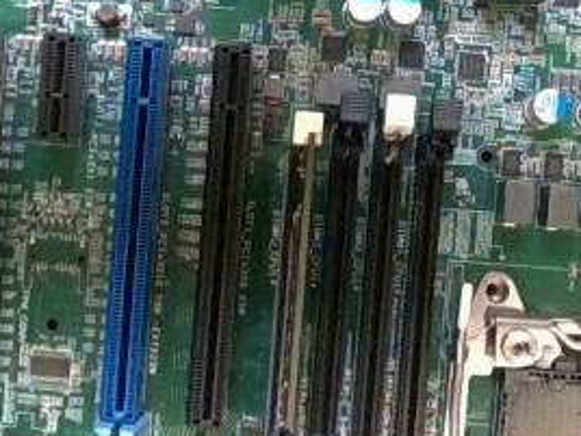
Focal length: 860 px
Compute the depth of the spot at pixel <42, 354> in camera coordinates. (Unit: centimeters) That's 20.5 centimeters.
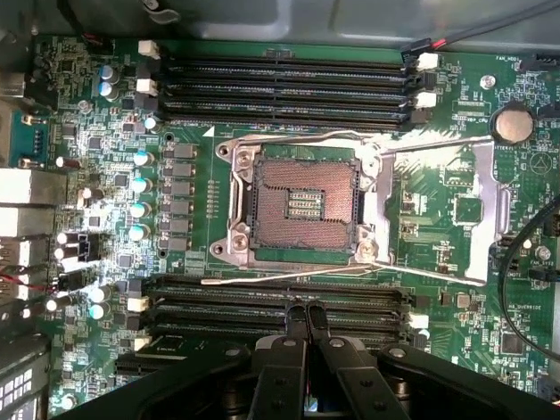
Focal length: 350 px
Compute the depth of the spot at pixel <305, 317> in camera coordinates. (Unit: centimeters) That's 13.5 centimeters.
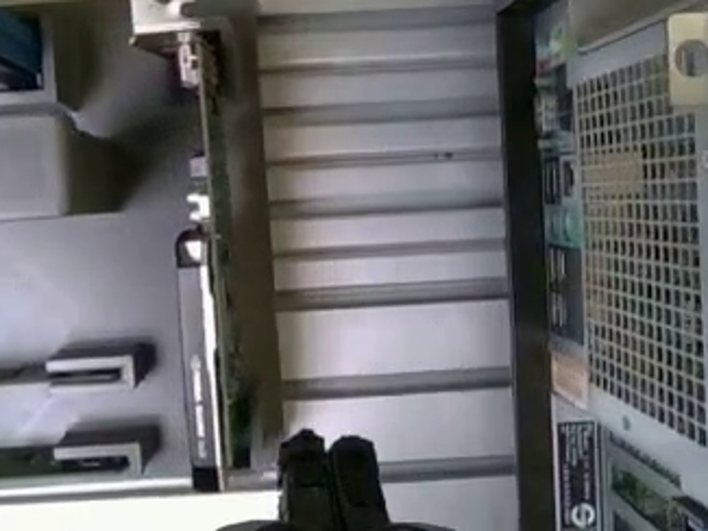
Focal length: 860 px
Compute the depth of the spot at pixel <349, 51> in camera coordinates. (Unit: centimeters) That's 36.7 centimeters.
